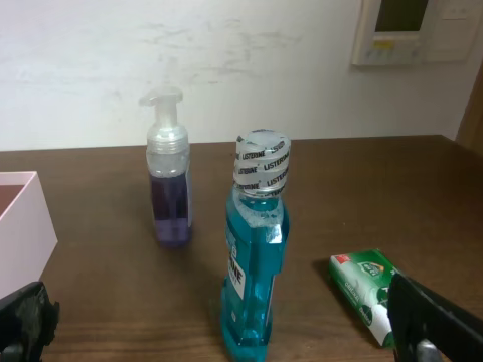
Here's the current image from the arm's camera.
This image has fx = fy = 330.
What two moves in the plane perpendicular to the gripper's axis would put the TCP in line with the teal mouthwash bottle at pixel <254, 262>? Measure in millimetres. Right 29mm and down 55mm.
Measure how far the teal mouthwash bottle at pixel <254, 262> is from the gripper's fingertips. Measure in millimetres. Roughly 106mm.
